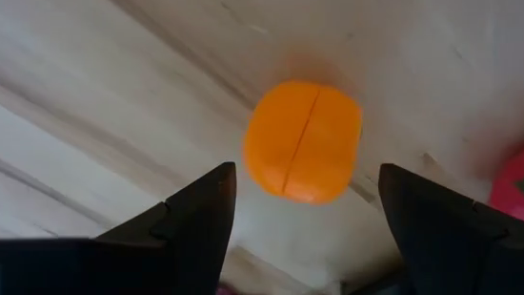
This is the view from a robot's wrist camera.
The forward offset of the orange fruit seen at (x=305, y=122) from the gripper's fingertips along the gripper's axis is 0.016 meters.
